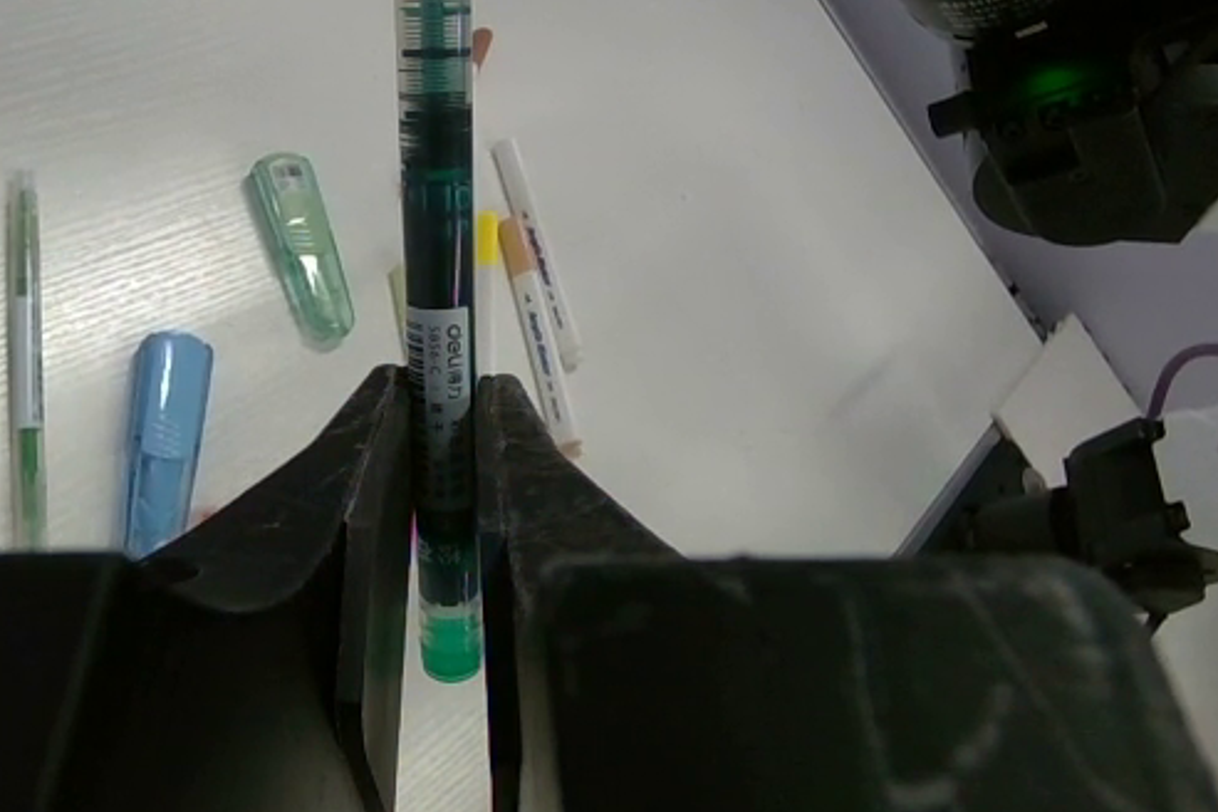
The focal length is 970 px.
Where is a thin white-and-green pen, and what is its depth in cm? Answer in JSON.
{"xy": [23, 394], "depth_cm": 33.2}
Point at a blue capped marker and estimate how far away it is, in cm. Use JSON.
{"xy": [169, 446], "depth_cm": 34.4}
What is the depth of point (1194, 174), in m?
0.250
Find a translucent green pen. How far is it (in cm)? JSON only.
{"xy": [434, 48], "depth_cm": 12.3}
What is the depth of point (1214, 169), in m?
0.248
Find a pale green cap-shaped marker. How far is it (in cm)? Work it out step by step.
Location: (300, 246)
Edge pixels: (270, 153), (335, 348)
Apparent span = √((335 − 270)² + (348 − 153)²) = 206 px
Actual span ≈ 9.0 cm
Depth = focal length × actual span ÷ apparent span = 970 × 9.0 ÷ 206 = 42.4 cm
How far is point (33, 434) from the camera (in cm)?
32.8
